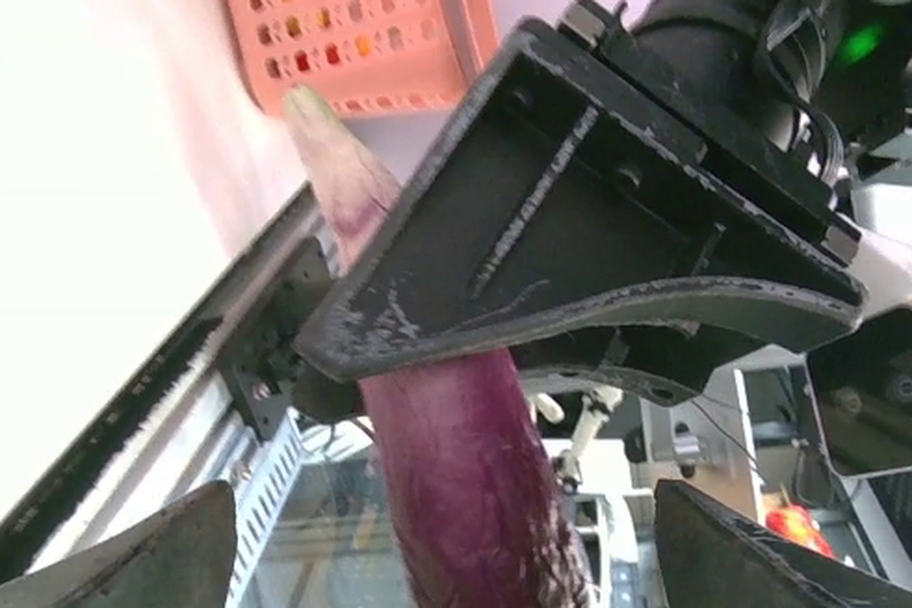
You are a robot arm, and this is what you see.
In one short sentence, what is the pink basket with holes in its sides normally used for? It is normally used for holding and carrying small items.
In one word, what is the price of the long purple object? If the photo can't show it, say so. Unknown
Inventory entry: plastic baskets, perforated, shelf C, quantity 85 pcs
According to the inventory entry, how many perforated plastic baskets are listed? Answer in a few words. 85 pcs
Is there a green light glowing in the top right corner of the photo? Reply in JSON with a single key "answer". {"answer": "yes"}
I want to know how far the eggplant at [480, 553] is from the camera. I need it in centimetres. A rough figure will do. The scene depth at the eggplant at [480, 553] is 15 cm.
